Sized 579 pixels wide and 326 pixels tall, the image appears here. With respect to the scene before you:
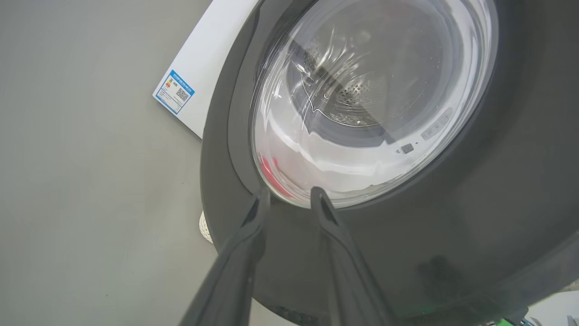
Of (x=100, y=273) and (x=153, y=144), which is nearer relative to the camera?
(x=100, y=273)

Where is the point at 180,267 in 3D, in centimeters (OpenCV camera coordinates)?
(-25.0, 22.0, 49.8)

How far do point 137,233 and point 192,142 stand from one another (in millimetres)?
280

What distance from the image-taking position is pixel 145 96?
1.826ft

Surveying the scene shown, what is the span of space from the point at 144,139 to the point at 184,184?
14.3 cm

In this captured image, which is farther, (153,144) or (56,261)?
(153,144)

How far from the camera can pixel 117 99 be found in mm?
499

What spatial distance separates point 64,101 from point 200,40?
0.982 ft

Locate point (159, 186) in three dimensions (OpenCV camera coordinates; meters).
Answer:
(-0.309, 0.034, 0.520)

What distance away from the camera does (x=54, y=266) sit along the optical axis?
34.3cm

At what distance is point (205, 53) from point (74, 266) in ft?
1.504

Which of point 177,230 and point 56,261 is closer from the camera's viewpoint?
point 56,261

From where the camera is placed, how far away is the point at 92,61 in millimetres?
476

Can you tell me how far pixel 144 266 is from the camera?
44.4 cm

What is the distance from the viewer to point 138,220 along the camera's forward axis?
46.3cm

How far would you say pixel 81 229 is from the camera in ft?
1.261

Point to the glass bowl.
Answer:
[370,90]

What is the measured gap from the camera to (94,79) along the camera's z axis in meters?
0.471
